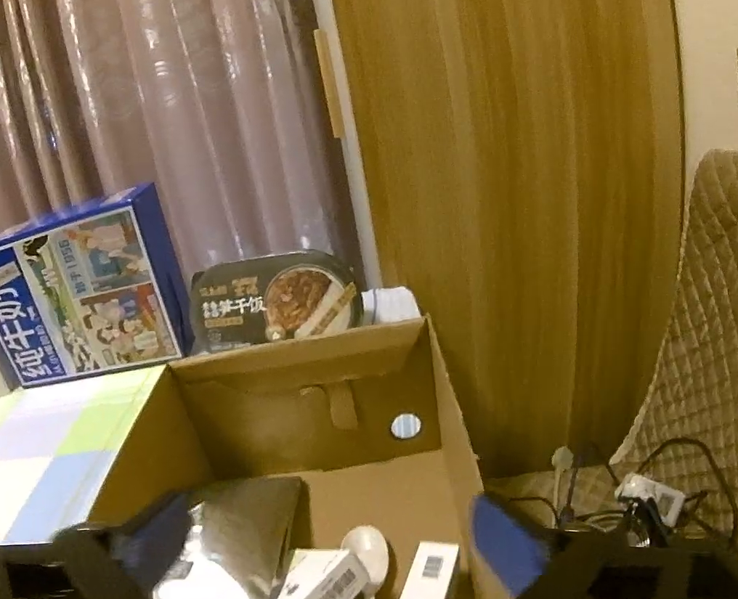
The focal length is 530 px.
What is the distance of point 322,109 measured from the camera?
1.436 m

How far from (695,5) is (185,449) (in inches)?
33.17

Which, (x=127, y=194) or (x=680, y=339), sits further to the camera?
(x=680, y=339)

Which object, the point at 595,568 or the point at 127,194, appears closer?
the point at 595,568

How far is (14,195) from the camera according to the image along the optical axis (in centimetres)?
143.4

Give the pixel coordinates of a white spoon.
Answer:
(369, 552)

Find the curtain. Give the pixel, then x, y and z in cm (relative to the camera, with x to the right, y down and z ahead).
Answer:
(78, 85), at (-81.8, -64.9, 132.7)

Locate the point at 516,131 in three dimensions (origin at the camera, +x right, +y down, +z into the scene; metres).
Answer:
(0.201, -0.233, 0.701)

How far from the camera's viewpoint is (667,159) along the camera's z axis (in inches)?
28.73

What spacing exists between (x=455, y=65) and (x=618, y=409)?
0.655 m

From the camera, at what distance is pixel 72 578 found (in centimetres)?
6.4

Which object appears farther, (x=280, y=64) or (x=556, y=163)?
(x=280, y=64)

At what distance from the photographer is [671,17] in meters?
0.638

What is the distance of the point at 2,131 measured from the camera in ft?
4.396

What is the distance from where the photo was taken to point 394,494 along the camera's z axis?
0.416 m

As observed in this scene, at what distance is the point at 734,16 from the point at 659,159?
26.9 centimetres

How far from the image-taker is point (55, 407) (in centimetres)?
62.2

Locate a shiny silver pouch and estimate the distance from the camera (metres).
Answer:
(231, 556), 0.299 metres

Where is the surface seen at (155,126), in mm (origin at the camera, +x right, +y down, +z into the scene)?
(-605, -518, 1442)

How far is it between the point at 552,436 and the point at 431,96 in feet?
2.008
